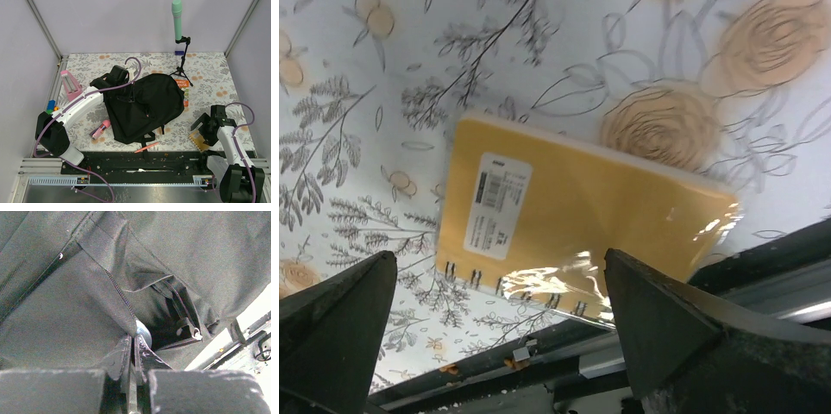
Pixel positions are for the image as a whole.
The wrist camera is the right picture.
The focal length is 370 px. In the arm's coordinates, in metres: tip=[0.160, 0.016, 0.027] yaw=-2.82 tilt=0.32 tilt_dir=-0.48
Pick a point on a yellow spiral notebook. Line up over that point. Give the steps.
Yellow spiral notebook: pixel (572, 207)
Going straight down, the gripper lands at: (508, 232)
Gap right in the picture ~ 0.027 m
Gap up in the picture ~ 0.016 m
Picture right, in the arm's axes = (cos(yaw), sin(yaw)) = (cos(-2.82), sin(-2.82)) = (-0.949, -0.316)
Picture up, in the arm's axes = (-sin(yaw), cos(yaw)) = (0.316, -0.949)
Move = gap right * picture right + gap up * picture up = 0.027 * (-0.949, -0.316) + 0.016 * (0.316, -0.949) = (-0.021, -0.024) m
New position = tip + move = (0.160, 0.016) + (-0.021, -0.024) = (0.139, -0.008) m
Distance to move = sqrt((-0.021)**2 + (-0.024)**2) = 0.032 m
Lined up already (within 0.02 m)? 0.032 >= 0.02, so no
